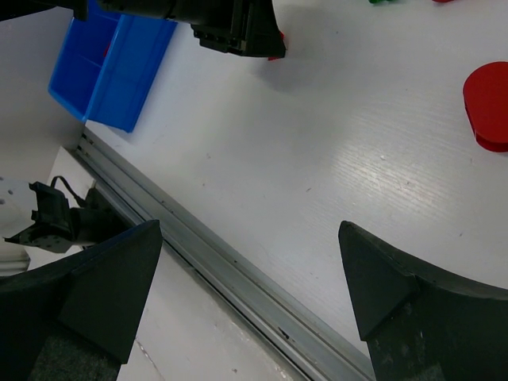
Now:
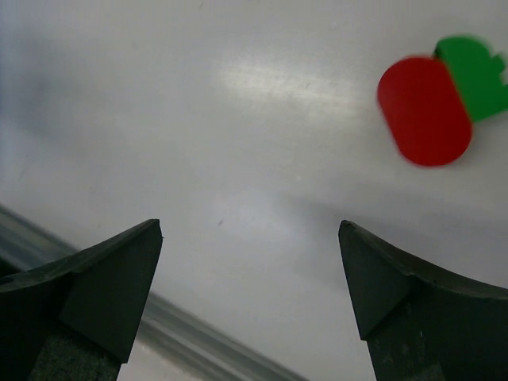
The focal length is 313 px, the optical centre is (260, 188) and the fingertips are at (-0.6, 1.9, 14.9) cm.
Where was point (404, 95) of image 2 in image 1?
[485, 89]
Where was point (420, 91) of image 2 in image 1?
[498, 87]
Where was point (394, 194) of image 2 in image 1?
[469, 175]
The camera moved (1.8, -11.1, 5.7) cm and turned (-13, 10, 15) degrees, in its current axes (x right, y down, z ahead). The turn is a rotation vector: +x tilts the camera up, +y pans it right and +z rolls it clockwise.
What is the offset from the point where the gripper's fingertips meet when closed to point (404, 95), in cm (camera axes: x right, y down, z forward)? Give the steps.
Same point in image 1: (485, 89)
Lens distortion: small
Without the rotation = (485, 89) rotated by (13, -10, -15) degrees = (390, -33)
Disparity in y = -33 − 95 = -128 px
Pixels from centre = -33 − 188 = -221 px
Depth = (focal length × move down − pixels from centre × move ahead) / disparity = (313 × (-11.1) − (-221) × 5.7) / (-128) = (-3474.3 − (-1259.7)) / (-128) = -2214.6 / (-128) = 17.3 cm
Right of the camera = (x − centre x) × depth / focal length = (404 − 260) × 17.3 / 313 = 8.0 cm
Down from the camera = (y − centre y) × depth / focal length = (95 − 188) × 17.3 / 313 = -5.1 cm
From the fingertips = (right, down, depth) − fingertips = (8.0, -5.1, 17.3) − (-0.6, 1.9, 14.9) = (8.6, -7.0, 2.4) cm
If I closed now, would that point be between the fingertips? no
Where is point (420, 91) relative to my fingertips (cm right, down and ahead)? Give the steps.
Same point in image 1: (498, 87)
Lens distortion: small
Without the rotation = (498, 87) rotated by (13, -10, -15) degrees = (402, -37)
Disparity in y = -37 − 91 = -128 px
Pixels from centre = -37 − 188 = -225 px
Depth = (focal length × move down − pixels from centre × move ahead) / disparity = (313 × (-11.1) − (-225) × 5.7) / (-128) = (-3474.3 − (-1282.5)) / (-128) = -2191.8 / (-128) = 17.1 cm
Right of the camera = (x − centre x) × depth / focal length = (420 − 260) × 17.1 / 313 = 8.7 cm
Down from the camera = (y − centre y) × depth / focal length = (91 − 188) × 17.1 / 313 = -5.3 cm
From the fingertips = (right, down, depth) − fingertips = (8.7, -5.3, 17.1) − (-0.6, 1.9, 14.9) = (9.3, -7.2, 2.2) cm
If I closed now, would that point be between the fingertips? no
